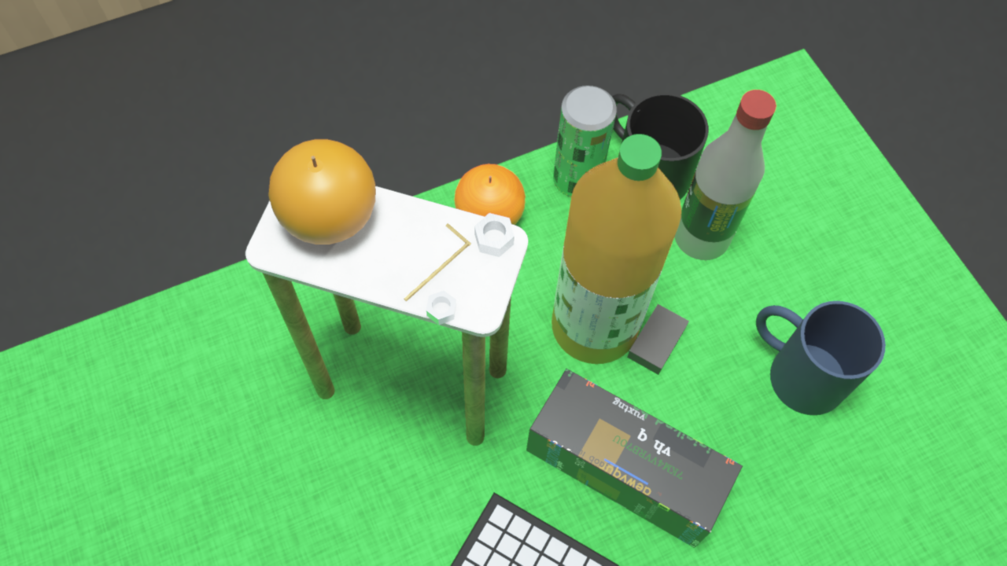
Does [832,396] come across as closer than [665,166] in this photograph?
Yes

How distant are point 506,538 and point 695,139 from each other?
453 millimetres

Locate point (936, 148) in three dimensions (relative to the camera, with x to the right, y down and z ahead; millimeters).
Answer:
(814, -254, 1821)

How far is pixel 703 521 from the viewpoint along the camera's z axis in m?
0.825

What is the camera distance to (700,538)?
848mm

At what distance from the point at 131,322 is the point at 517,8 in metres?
1.212

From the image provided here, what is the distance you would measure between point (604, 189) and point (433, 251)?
0.139 m

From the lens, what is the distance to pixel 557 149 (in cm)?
99.3

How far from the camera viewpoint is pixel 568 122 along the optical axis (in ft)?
3.048

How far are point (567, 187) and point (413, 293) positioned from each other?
38.6 centimetres

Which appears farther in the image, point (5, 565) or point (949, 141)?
point (949, 141)

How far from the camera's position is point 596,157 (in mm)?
971

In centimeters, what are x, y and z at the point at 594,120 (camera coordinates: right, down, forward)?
(8.7, -15.5, 92.5)

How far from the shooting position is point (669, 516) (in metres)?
0.845

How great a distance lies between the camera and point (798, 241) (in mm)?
1025

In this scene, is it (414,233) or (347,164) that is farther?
(414,233)

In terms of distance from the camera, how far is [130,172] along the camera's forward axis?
5.777ft
